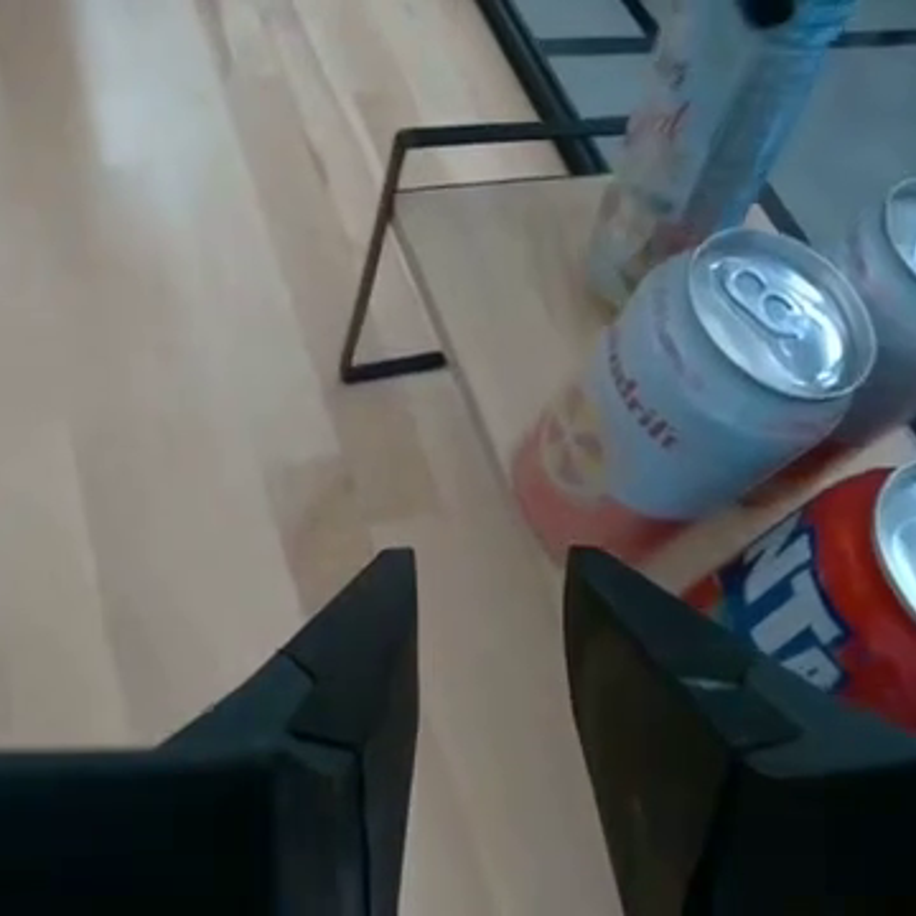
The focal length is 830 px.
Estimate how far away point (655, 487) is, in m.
0.25
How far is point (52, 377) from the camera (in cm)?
45.5
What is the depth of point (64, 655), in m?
0.39
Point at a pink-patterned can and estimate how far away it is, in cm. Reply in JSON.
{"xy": [731, 360], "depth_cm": 20.8}
